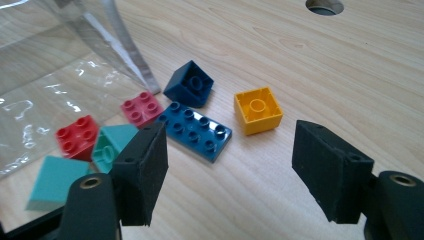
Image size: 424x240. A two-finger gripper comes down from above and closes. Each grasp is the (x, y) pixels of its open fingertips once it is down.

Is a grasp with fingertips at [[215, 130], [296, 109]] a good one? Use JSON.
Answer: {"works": true}

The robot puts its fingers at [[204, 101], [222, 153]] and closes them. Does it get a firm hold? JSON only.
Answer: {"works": false, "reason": "misses"}

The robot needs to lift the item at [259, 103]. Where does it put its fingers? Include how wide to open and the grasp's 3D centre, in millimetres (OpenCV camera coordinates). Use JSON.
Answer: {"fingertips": [[225, 123], [284, 109]], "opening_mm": 55, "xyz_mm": [39, -4, 194]}

